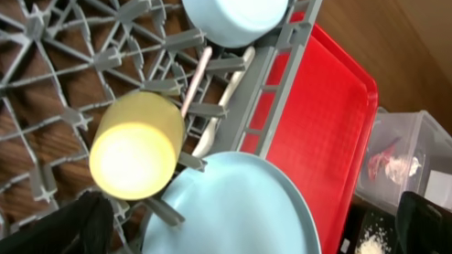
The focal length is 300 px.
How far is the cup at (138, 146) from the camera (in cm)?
20.8
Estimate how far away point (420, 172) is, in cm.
75.3
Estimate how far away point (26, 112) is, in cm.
25.5
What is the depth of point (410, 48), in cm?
70.8
